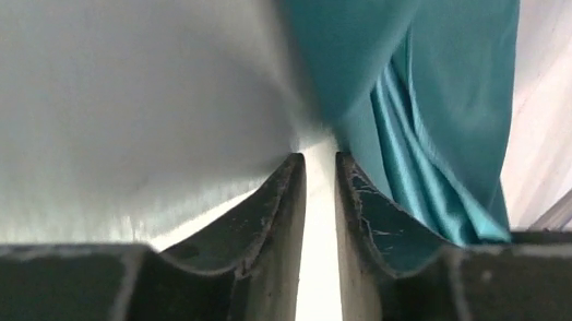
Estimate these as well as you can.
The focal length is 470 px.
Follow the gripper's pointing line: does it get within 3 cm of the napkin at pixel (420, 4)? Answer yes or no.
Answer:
No.
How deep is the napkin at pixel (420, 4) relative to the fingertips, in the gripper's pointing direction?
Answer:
About 3.7 cm.
